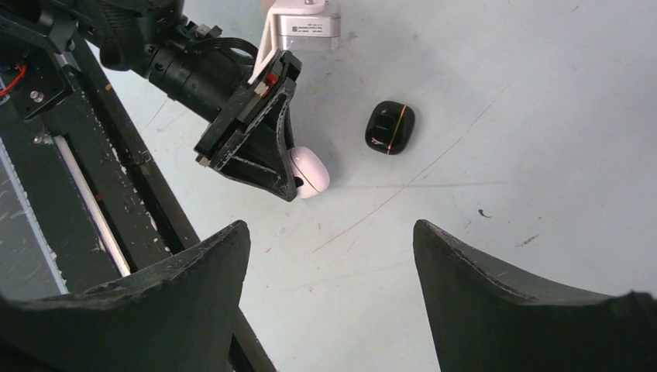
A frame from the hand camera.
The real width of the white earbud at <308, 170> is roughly 3.0 centimetres.
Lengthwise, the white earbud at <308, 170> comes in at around 4.7 centimetres.
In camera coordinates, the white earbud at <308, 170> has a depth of 31.3 centimetres.
